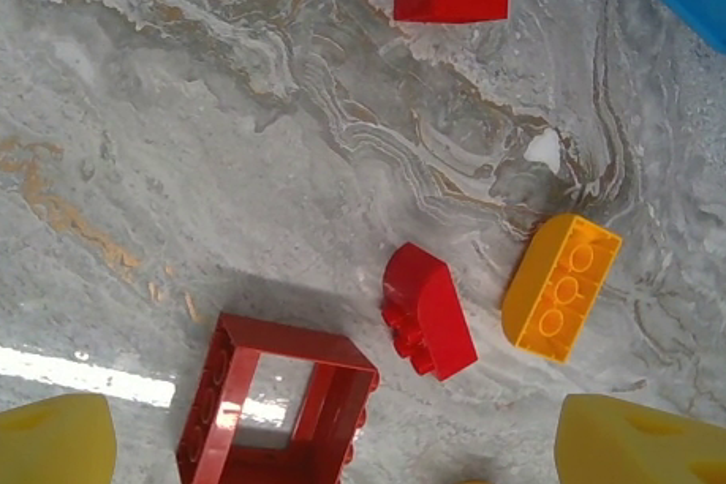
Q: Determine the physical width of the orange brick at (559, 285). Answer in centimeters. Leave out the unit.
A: 3.8
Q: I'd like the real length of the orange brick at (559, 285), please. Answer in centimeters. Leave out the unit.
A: 6.3
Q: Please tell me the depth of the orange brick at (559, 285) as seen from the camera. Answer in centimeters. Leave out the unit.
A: 28.1
